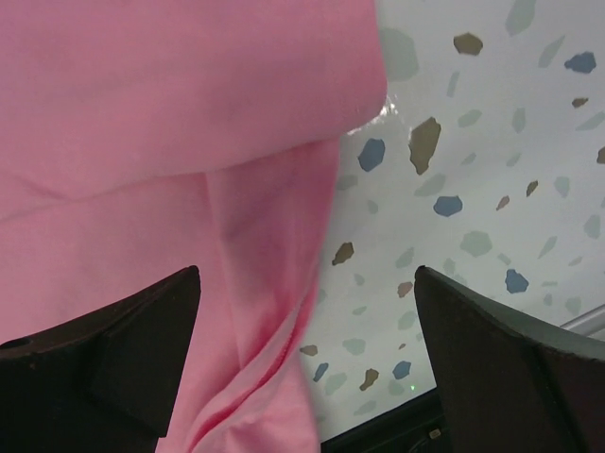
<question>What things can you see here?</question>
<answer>A pink cloth, a white surface with grey, brown and blue flecks, and two dark gripper fingers.</answer>
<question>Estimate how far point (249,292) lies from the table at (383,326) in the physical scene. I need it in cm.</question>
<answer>8.3 cm.</answer>
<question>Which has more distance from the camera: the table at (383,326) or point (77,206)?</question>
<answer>The table at (383,326).</answer>
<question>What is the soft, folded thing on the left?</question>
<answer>A pink cloth</answer>
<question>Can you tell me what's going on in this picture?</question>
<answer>A pink cloth lies folded and rumpled on a white speckled surface, with two dark gripper fingers reaching in from the bottom corners.</answer>
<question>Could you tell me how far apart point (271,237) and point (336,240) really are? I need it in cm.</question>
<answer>3.3 cm.</answer>
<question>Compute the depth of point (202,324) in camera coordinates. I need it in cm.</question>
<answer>20.3 cm.</answer>
